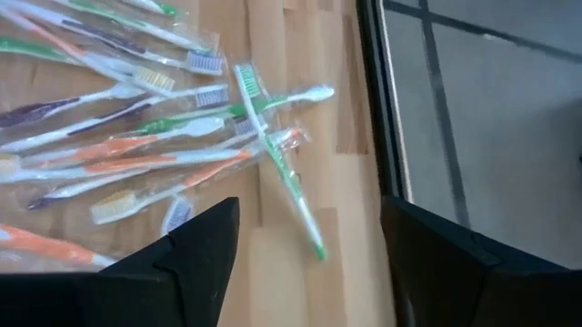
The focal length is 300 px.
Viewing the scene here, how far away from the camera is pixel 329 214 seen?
0.282m

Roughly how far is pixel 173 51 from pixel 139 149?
0.318ft

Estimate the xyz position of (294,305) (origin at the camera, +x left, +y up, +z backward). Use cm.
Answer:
(-0.4, -12.2, -25.1)

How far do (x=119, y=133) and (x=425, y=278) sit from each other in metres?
0.231

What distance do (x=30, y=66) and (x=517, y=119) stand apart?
7.566ft

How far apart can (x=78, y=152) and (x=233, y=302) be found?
162mm

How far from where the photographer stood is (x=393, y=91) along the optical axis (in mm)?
333

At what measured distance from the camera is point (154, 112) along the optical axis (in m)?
0.241

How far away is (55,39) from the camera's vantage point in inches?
8.80

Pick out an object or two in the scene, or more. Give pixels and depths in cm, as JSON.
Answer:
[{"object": "green toothbrush", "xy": [276, 163], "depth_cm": 26.3}, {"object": "black frame rail", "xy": [373, 100], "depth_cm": 32.8}]

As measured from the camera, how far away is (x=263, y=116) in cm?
27.2

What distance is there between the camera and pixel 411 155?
4.796 ft

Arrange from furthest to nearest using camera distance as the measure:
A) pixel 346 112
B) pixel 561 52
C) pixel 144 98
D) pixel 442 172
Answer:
pixel 561 52 > pixel 442 172 > pixel 346 112 > pixel 144 98

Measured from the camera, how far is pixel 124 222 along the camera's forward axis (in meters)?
0.217

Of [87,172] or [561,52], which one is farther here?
[561,52]

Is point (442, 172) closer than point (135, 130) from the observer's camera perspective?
No

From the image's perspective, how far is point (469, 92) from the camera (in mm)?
1740

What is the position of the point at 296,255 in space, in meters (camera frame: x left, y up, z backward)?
(-0.006, -0.082, -0.262)
